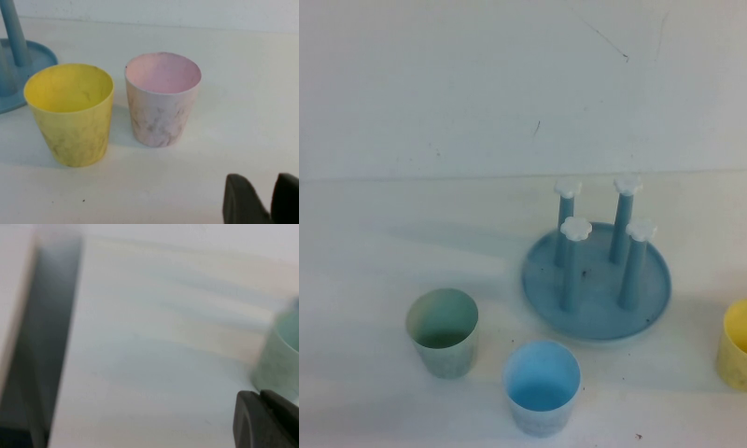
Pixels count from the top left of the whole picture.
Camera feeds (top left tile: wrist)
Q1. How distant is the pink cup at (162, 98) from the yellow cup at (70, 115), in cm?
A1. about 8.0 centimetres

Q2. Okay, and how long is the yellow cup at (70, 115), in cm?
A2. about 10.2 centimetres

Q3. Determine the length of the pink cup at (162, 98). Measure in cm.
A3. about 10.0 centimetres

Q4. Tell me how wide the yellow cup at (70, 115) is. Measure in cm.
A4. about 6.9 centimetres

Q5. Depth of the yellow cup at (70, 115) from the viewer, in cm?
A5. about 22.5 centimetres

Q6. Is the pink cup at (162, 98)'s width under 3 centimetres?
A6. no

